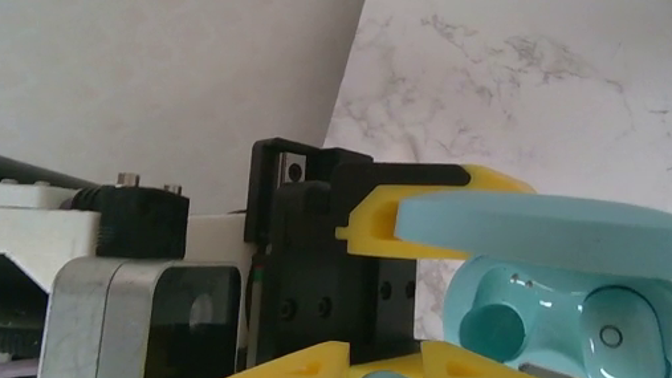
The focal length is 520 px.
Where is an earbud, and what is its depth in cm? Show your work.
Location: (626, 361)
Edges: (583, 357), (660, 333)
Size in pixels = √((660 - 583)² + (357 - 333)²) = 81 px
Physical size ≈ 1.6 cm
Depth = focal length × physical size / size in pixels = 520 × 1.6 / 81 = 10.3 cm
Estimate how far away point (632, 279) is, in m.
0.104
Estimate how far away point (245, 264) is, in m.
0.164
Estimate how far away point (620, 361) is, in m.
0.103
